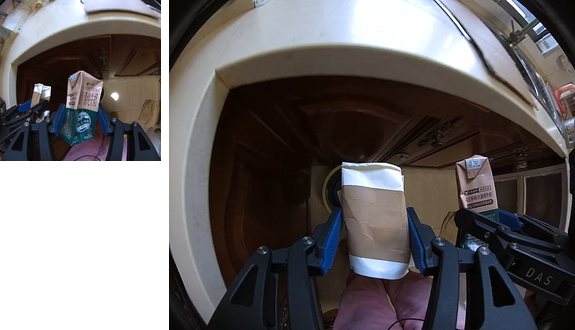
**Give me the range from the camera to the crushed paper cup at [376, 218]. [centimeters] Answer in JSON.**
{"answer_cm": 10.0}

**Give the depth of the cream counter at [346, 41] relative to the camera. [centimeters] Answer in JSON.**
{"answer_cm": 9.4}

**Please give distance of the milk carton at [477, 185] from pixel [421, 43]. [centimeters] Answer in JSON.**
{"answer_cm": 14.4}

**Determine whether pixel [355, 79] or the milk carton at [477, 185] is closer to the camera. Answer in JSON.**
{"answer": "milk carton at [477, 185]"}

